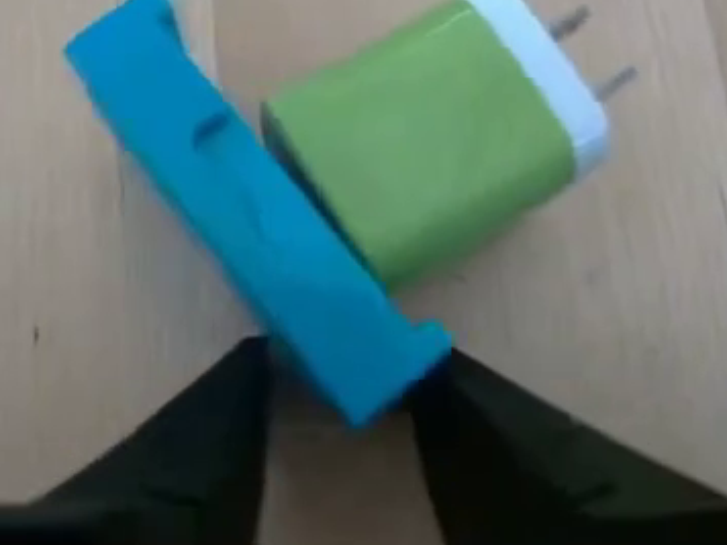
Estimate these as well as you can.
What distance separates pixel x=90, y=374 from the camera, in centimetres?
Roughly 10.6cm from the viewpoint.
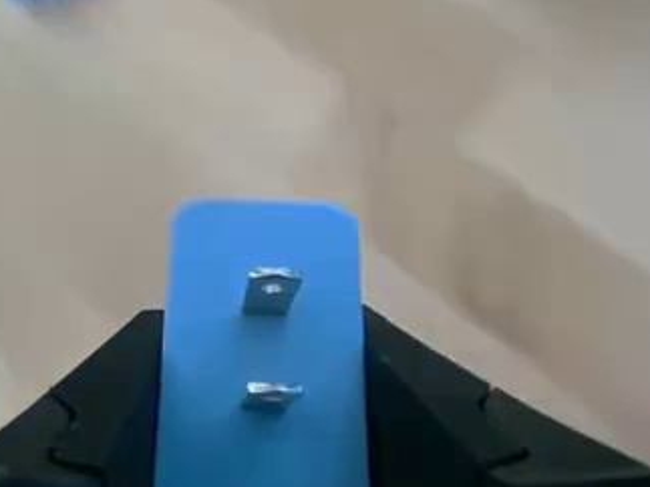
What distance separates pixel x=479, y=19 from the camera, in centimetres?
Roughly 26.2cm from the viewpoint.
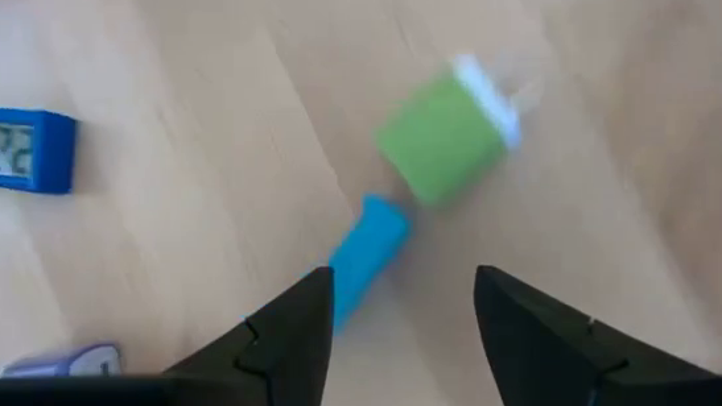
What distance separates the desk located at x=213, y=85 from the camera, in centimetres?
Roughly 17.9cm from the viewpoint.
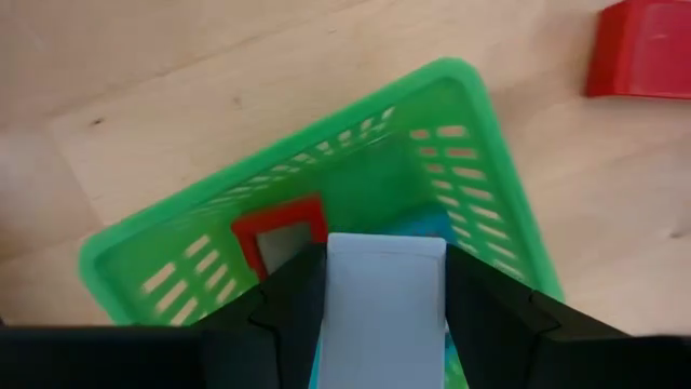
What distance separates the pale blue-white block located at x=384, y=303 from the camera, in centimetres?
Roughly 9.1cm from the viewpoint.
